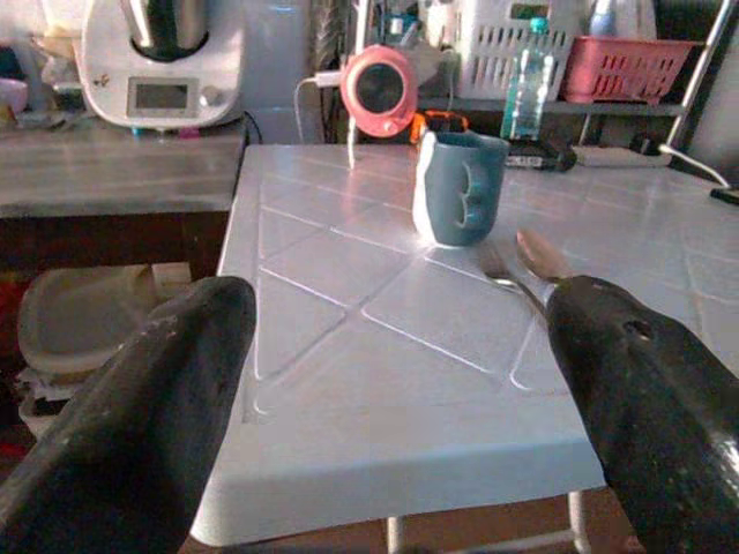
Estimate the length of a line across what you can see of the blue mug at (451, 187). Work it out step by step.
Physical span ≈ 7.2 cm
Edges: (415, 181), (499, 196)
Apparent span = √((499 − 415)² + (196 − 181)²) = 85 px
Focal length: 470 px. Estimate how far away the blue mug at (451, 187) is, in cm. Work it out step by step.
Depth = focal length × physical span / apparent span = 470 × 7.2 / 85 = 39.8 cm
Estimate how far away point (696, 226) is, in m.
0.516
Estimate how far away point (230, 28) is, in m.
0.864
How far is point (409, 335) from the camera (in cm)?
28.9
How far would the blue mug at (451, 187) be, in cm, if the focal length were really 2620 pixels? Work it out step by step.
Depth = focal length × physical span / apparent span = 2620 × 7.2 / 85 = 221.9 cm
